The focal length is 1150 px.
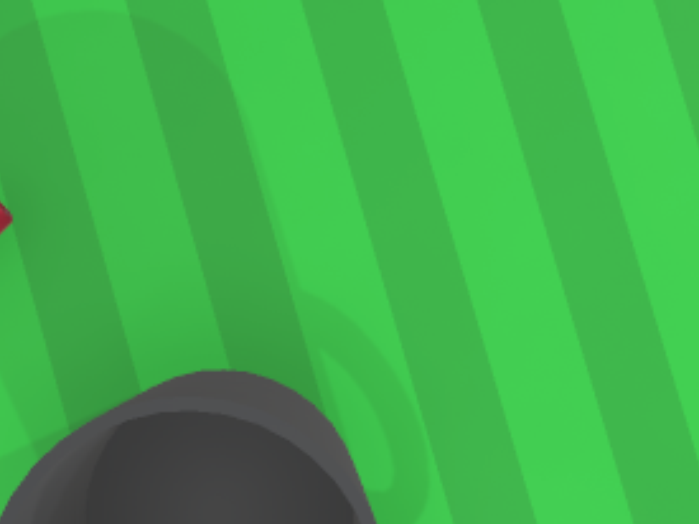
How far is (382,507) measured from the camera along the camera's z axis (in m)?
0.349

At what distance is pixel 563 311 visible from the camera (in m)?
0.354

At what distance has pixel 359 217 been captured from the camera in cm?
35.3

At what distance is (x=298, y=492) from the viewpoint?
0.344 m

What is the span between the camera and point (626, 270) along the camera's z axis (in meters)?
0.356
